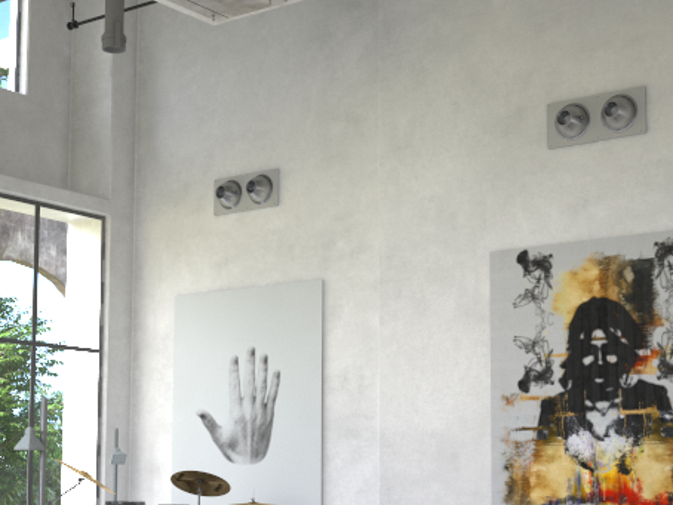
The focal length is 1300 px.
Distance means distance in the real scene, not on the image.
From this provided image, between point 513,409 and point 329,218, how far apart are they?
3540 millimetres

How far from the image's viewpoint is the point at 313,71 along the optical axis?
51.5 feet

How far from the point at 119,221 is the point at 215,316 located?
200cm

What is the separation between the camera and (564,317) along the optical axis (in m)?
12.8

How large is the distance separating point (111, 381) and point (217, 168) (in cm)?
303

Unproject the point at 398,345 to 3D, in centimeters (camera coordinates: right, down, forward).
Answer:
(65, 100, 1388)

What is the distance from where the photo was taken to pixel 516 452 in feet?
42.1

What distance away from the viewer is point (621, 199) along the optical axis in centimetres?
1263

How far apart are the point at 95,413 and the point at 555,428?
26346mm

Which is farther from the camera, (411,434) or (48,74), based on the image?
(48,74)

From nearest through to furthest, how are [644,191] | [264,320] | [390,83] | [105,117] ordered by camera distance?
[644,191]
[390,83]
[264,320]
[105,117]

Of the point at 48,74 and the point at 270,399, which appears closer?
the point at 270,399

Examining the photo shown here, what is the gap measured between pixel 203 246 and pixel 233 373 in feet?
5.66

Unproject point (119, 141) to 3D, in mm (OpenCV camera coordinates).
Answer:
(-2845, -1444, 17096)

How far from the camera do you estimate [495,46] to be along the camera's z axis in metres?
13.7

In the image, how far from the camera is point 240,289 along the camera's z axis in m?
15.9

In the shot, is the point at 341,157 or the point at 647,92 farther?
the point at 341,157

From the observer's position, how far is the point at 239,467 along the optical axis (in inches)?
609

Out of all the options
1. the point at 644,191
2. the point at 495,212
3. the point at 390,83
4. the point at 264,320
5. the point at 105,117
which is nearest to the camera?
the point at 644,191

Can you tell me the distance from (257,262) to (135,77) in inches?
135

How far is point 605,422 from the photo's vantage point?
40.5 feet

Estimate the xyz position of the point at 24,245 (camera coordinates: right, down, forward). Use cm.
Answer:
(-1072, -24, 4448)

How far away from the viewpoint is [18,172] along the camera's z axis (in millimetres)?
16666
